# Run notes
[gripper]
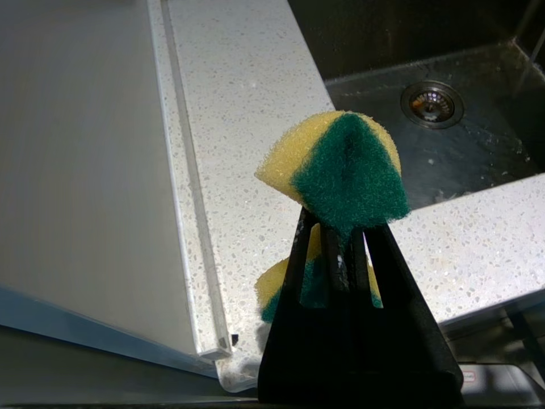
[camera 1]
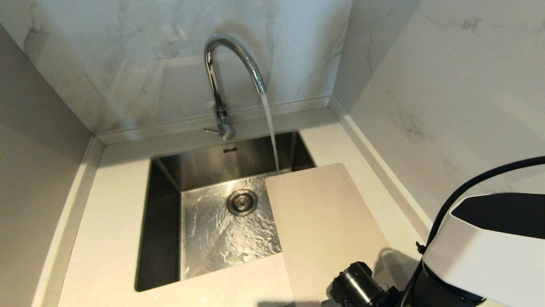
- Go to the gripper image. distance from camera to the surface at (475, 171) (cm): 60
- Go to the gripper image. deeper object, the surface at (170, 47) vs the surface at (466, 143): surface at (466, 143)
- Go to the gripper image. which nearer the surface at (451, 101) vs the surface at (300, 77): surface at (300, 77)
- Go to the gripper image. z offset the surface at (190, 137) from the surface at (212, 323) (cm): 10
